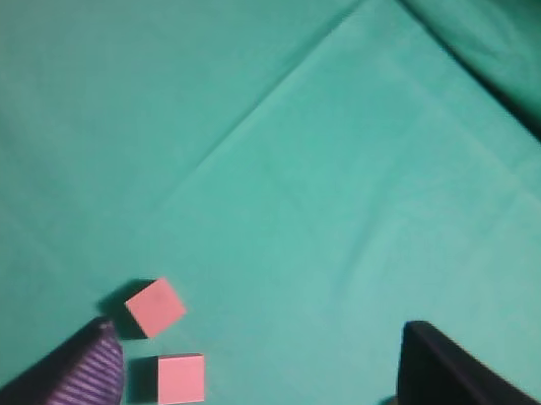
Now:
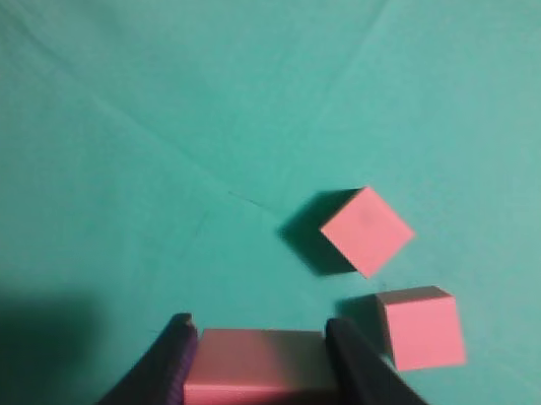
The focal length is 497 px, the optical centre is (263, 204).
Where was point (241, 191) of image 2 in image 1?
[74, 271]
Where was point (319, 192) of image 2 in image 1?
[131, 279]
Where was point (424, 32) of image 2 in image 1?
[214, 190]
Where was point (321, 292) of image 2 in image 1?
hidden
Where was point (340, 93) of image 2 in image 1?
[156, 217]
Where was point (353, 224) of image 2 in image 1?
[148, 302]
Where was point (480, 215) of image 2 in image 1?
[232, 307]
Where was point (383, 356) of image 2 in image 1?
[155, 401]
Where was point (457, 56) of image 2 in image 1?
[231, 207]
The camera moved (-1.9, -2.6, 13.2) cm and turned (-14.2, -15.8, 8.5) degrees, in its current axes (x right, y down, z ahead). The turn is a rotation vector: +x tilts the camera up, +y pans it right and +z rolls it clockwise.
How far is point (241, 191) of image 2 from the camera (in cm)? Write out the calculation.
In image 1: (74, 271)
Lens distortion: small
Without the rotation = (74, 271) rotated by (14.2, 15.8, -8.5) degrees = (222, 162)
Parallax in y = 162 − 191 = -29 px
Pixels from centre = 162 − 204 = -42 px
Depth = (focal length × move down − pixels from centre × move ahead) ÷ parallax = (497 × (-2.6) − (-42) × 13.2) ÷ (-29) = (-1292.2 − (-554.4)) ÷ (-29) = -737.8 ÷ (-29) = 25.4 cm
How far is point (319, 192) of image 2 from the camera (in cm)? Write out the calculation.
In image 1: (131, 279)
Lens distortion: small
Without the rotation = (131, 279) rotated by (14.2, 15.8, -8.5) degrees = (275, 162)
Parallax in x = 275 − 319 = -44 px
Pixels from centre = 275 − 263 = 12 px
Depth = (focal length × move right − pixels from centre × move ahead) ÷ parallax = (497 × (-1.9) − 12 × 13.2) ÷ (-44) = (-944.3 − 158.4) ÷ (-44) = -1102.7 ÷ (-44) = 25.1 cm
